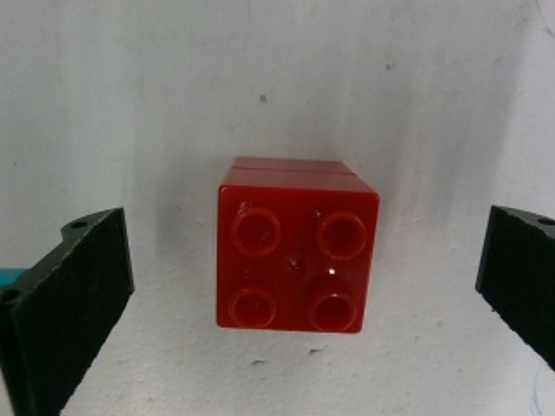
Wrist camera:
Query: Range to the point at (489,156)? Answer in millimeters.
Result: Around 107mm.
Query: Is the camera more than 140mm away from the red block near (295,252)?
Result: Nope.
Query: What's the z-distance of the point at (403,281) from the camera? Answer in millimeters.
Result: Around 116mm.
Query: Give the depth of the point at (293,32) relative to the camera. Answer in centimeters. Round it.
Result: Around 10cm.
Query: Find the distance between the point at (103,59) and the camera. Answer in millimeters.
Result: Around 97mm.
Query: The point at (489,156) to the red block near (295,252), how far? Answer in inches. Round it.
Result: Around 3in.
